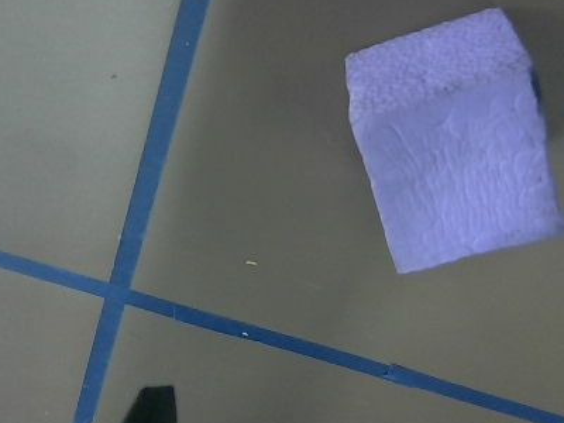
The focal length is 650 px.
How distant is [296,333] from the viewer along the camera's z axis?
0.321 meters

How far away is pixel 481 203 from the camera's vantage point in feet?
0.663

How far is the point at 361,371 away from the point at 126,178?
0.491ft

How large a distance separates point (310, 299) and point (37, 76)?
0.500ft

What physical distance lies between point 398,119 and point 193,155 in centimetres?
10.9

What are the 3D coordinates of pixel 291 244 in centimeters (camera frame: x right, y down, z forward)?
(0.4, 1.5, 29.2)

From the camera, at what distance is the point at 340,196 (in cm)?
27.6

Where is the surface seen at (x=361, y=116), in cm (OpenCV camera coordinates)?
(2.4, -2.8, 19.1)

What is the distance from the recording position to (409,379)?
0.330m

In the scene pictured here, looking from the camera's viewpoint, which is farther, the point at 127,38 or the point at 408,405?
the point at 408,405

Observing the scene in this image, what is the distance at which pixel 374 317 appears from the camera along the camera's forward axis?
311 mm

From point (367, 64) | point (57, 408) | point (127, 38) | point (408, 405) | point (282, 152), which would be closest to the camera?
point (367, 64)

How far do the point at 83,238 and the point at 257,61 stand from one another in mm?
119

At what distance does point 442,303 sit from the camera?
0.302 m

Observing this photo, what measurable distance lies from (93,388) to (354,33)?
0.768ft

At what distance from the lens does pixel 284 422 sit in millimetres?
357

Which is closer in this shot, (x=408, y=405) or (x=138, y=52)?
(x=138, y=52)

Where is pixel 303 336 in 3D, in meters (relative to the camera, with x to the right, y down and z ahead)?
(0.011, 0.060, 0.322)

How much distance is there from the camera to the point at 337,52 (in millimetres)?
241

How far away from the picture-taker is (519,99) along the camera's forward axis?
0.596 ft

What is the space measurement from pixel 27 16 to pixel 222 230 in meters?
0.116

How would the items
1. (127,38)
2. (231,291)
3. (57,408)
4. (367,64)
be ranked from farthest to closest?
(57,408) → (231,291) → (127,38) → (367,64)

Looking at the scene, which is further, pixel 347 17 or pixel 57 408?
pixel 57 408
